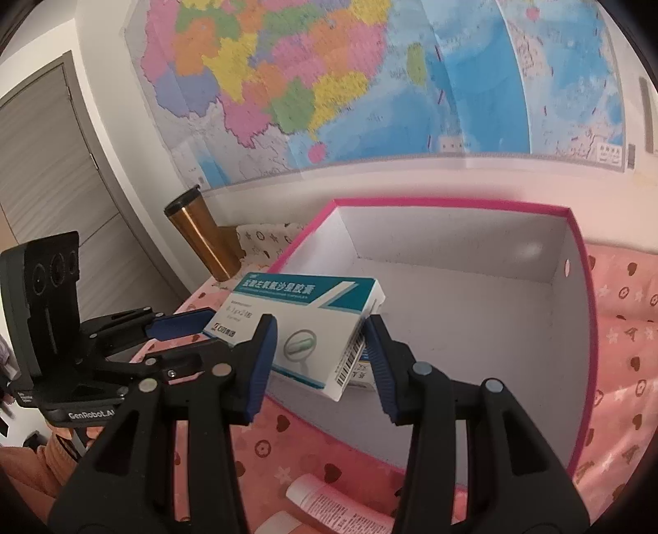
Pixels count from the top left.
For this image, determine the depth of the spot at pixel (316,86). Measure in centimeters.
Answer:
26.3
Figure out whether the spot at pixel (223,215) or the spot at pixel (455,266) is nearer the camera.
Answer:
spot at pixel (455,266)
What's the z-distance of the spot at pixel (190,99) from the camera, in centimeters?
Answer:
39.7
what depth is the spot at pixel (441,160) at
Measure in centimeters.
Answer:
24.4
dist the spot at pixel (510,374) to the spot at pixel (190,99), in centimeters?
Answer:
66.3
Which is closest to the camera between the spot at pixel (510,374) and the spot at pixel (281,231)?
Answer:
spot at pixel (510,374)
